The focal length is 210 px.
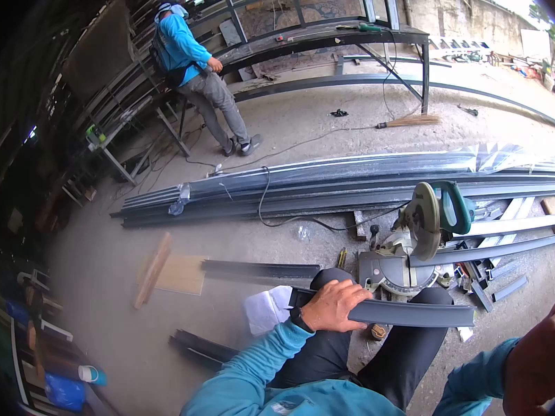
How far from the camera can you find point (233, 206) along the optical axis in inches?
51.62

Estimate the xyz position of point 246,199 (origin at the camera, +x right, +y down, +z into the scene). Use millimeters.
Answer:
(-194, -54, 1318)

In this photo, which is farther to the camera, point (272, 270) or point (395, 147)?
point (395, 147)

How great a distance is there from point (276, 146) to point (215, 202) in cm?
69.5

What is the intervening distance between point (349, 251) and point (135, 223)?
1.687m

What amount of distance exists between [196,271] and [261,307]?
0.476 metres

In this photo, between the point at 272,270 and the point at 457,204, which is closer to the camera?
the point at 457,204

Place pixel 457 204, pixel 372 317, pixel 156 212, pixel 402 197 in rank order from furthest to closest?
1. pixel 156 212
2. pixel 402 197
3. pixel 457 204
4. pixel 372 317

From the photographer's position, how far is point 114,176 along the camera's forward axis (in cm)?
253.8

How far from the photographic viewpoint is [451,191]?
0.467 metres

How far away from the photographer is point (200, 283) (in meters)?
1.121

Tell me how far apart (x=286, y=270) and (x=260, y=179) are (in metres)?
0.569

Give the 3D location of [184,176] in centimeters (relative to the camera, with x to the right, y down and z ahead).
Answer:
(-86.6, -29.5, 185.1)

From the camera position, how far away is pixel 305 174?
122.0 centimetres

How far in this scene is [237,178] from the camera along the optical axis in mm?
1334

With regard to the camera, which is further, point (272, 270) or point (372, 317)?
point (272, 270)

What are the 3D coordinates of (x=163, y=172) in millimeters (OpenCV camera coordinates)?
(-1243, -394, 2068)

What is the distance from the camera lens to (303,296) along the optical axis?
472 millimetres

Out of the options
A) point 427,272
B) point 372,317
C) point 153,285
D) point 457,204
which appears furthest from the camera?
point 153,285

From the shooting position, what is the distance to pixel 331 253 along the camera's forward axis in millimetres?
1010

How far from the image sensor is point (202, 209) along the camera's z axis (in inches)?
53.41

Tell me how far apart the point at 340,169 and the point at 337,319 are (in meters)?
0.908

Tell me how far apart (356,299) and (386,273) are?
0.506 meters
